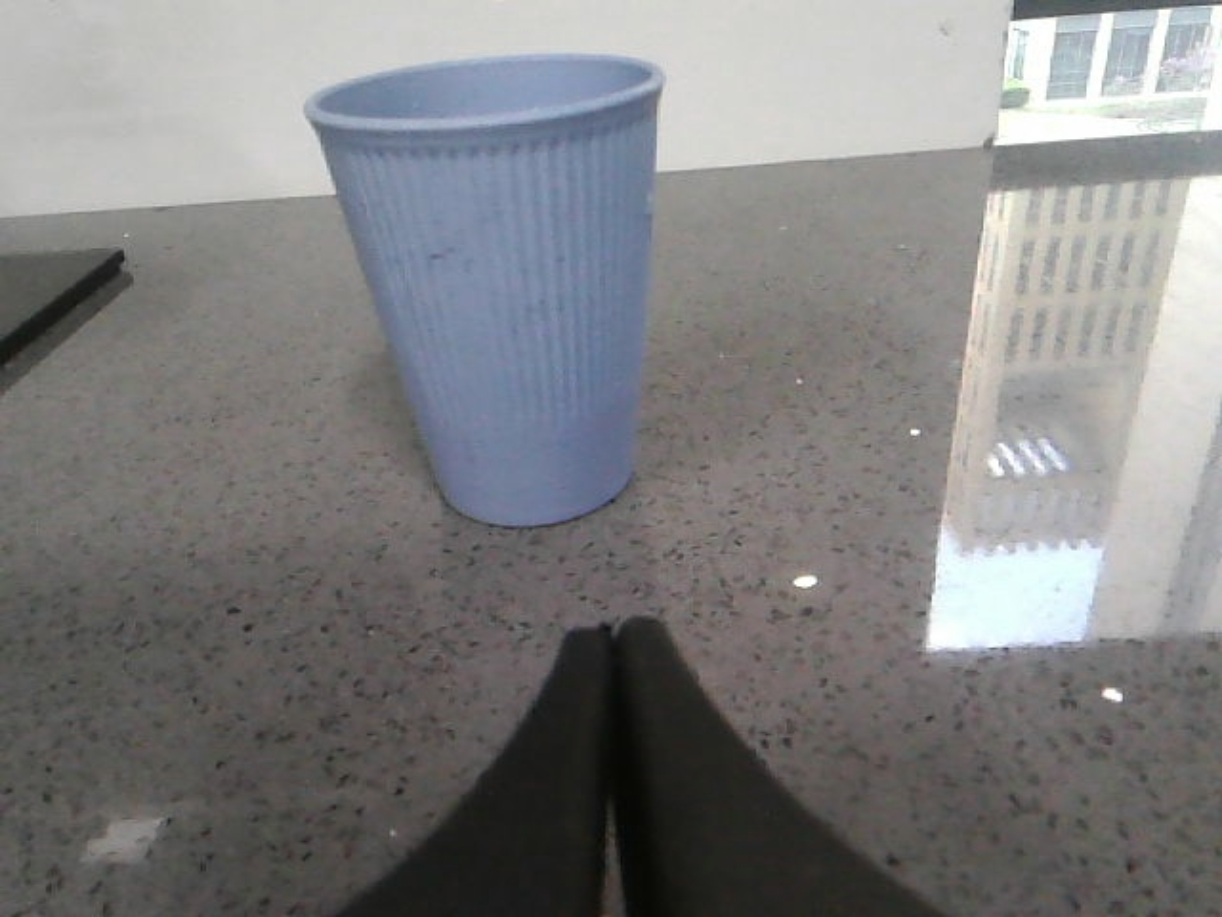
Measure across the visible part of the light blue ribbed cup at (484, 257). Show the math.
True size ≈ 12.1 cm
Edge pixels: (484, 60), (484, 522)
Apparent size = 522 - 60 = 462 px
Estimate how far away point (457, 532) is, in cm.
24.8
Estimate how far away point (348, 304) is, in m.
0.401
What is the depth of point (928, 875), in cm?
15.5
